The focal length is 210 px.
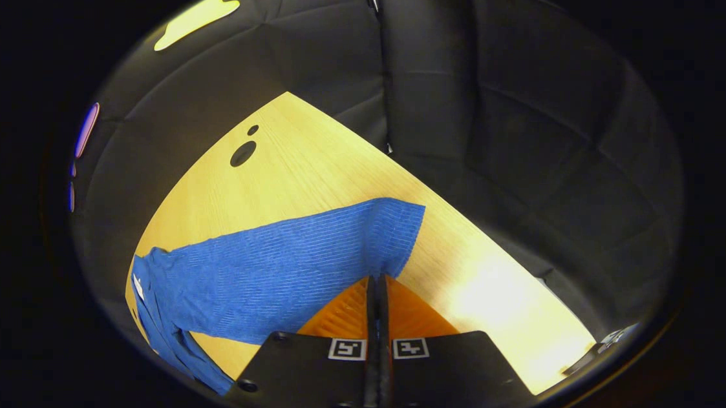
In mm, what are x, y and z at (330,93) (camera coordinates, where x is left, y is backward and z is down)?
(88, -457, -322)

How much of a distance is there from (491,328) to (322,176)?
0.23m

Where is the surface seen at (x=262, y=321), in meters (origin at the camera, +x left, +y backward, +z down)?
(0.098, -0.149, 0.127)

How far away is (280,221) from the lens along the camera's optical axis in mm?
198

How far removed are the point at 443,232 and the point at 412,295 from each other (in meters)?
0.06

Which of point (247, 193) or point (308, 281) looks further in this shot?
point (247, 193)

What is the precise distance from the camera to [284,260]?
17.8cm

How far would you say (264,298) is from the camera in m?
0.16

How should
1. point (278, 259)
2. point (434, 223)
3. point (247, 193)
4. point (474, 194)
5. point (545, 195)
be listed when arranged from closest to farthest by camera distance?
point (434, 223), point (278, 259), point (247, 193), point (545, 195), point (474, 194)

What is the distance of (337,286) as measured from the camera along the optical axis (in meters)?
0.15

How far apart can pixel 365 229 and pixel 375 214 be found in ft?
0.05

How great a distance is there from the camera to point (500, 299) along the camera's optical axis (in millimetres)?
113

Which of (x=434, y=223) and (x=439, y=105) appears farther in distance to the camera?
(x=439, y=105)

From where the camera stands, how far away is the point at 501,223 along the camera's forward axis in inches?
25.71

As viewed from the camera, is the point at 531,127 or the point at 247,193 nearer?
the point at 247,193

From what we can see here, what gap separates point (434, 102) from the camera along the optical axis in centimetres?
46.0

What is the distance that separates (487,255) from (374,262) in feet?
0.29

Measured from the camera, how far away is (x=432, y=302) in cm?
12.9

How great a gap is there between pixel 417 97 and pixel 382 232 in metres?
0.49

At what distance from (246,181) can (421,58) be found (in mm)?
475

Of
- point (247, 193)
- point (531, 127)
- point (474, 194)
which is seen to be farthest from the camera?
point (474, 194)

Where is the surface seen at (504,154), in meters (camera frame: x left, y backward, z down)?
(-0.371, -0.435, -0.150)

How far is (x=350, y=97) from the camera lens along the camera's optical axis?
501 mm
